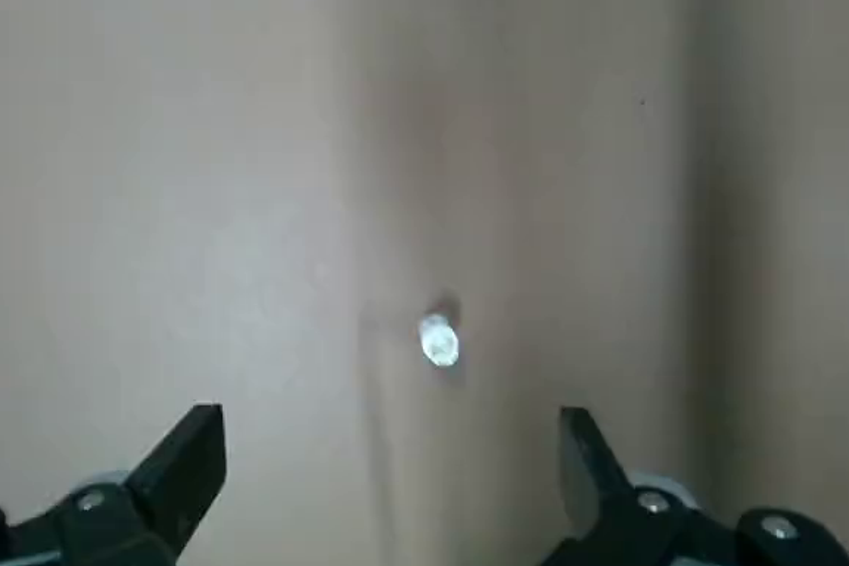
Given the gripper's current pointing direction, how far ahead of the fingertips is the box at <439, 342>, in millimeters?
349 mm
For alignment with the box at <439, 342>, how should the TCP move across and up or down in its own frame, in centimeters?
right by 1.5 cm, then down by 9.5 cm
